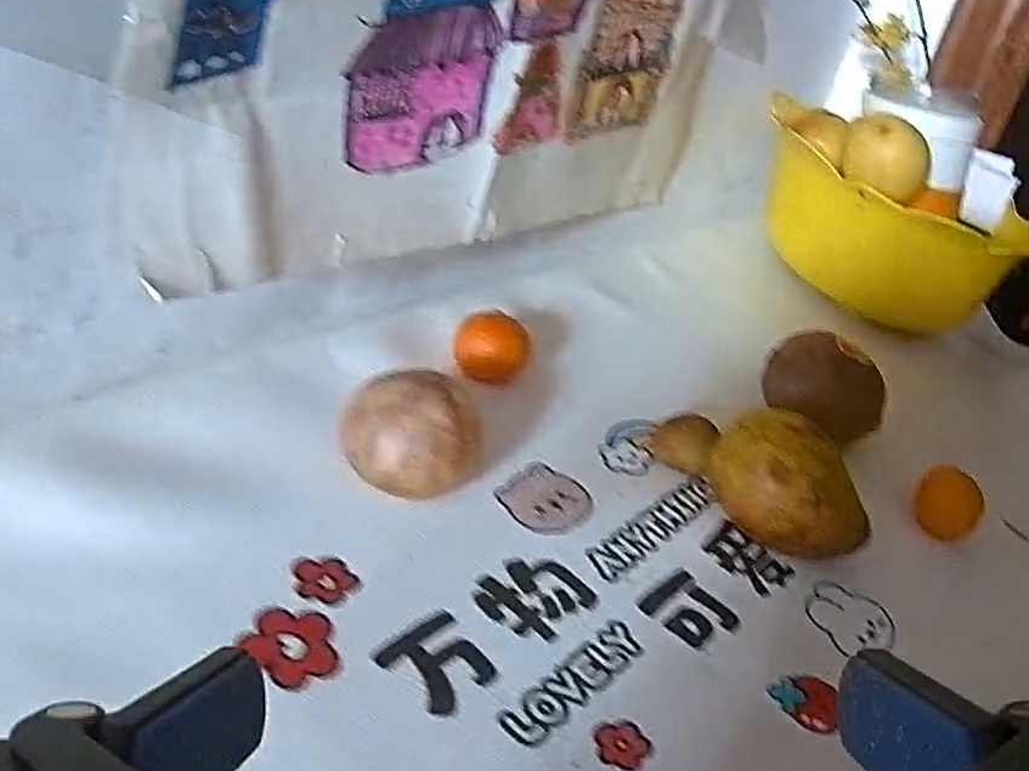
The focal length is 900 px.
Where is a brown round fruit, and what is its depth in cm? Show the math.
Pixel: (824, 384)
Edges: (770, 352), (882, 415)
Apparent size = √((882 − 770)² + (415 − 352)²) = 129 px
True size ≈ 6.4 cm
Depth = focal length × true size ÷ apparent size = 900 × 6.4 ÷ 129 = 44.7 cm
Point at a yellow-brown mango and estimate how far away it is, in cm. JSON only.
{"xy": [790, 481], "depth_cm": 33.7}
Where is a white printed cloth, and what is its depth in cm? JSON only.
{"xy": [58, 570], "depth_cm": 25.0}
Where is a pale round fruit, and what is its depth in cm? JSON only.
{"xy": [411, 432], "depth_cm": 30.9}
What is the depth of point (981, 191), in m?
0.57
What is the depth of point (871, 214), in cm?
50.8
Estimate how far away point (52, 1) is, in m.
0.22
